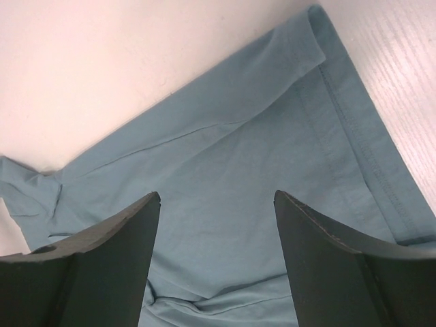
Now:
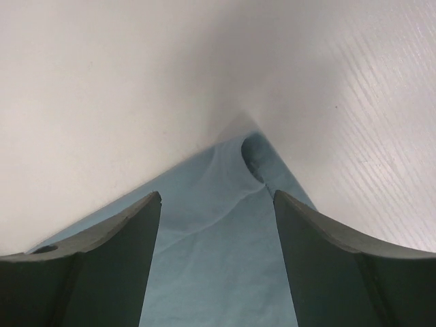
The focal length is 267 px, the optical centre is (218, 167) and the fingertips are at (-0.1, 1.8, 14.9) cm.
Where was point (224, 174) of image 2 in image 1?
[281, 55]
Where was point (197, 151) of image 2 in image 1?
[254, 38]
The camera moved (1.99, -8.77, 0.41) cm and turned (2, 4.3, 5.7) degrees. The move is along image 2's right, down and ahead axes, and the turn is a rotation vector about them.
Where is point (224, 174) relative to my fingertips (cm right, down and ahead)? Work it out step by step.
In image 1: (281, 55)
Lens distortion: small
With the camera's turn undone = (281, 55) rotated by (-2, -4.3, -5.7) degrees = (249, 63)
Parallax in y = 63 - 174 = -111 px
Pixels from centre = 63 - 167 = -104 px
Depth = (focal length · move down - pixels from centre · move ahead) / parallax = (267 · (-8.77) - (-104) · 0.41) / (-111) = (-2341.59 - (-42.64)) / (-111) = -2298.95 / (-111) = 20.7 cm
Right of the camera = (x - centre x) · depth / focal length = (224 - 218) · 20.7 / 267 = 0.5 cm
Down from the camera = (y - centre y) · depth / focal length = (174 - 167) · 20.7 / 267 = 0.5 cm
Offset = (right, down, depth) - fingertips = (0.5, 0.5, 20.7) - (-0.1, 1.8, 14.9) = (0.6, -1.3, 5.8) cm
Is that point where the fingertips would close? no
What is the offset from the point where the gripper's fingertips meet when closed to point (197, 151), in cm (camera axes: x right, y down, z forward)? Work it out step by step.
In image 1: (254, 38)
Lens distortion: small
With the camera's turn undone = (254, 38) rotated by (-2, -4.3, -5.7) degrees = (221, 48)
Parallax in y = 48 - 151 = -103 px
Pixels from centre = 48 - 167 = -119 px
Depth = (focal length · move down - pixels from centre · move ahead) / parallax = (267 · (-8.77) - (-119) · 0.41) / (-103) = (-2341.59 - (-48.79)) / (-103) = -2292.8 / (-103) = 22.3 cm
Right of the camera = (x - centre x) · depth / focal length = (197 - 218) · 22.3 / 267 = -1.8 cm
Down from the camera = (y - centre y) · depth / focal length = (151 - 167) · 22.3 / 267 = -1.3 cm
Offset = (right, down, depth) - fingertips = (-1.8, -1.3, 22.3) - (-0.1, 1.8, 14.9) = (-1.7, -3.1, 7.4) cm
Is that point where the fingertips would close? no
